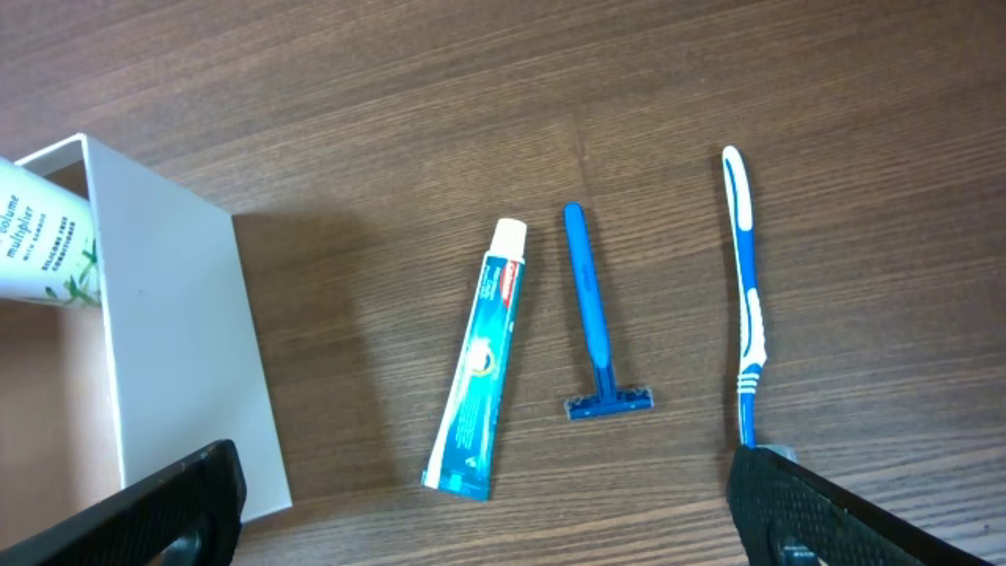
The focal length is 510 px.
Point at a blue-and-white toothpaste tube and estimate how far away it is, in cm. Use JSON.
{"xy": [456, 474], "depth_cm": 25.6}
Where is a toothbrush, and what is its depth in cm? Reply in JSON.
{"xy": [734, 175], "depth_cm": 26.6}
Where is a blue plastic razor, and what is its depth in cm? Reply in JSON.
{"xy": [613, 401], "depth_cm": 24.7}
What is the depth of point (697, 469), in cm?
24.6
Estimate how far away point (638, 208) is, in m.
0.282
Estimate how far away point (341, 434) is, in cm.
28.0
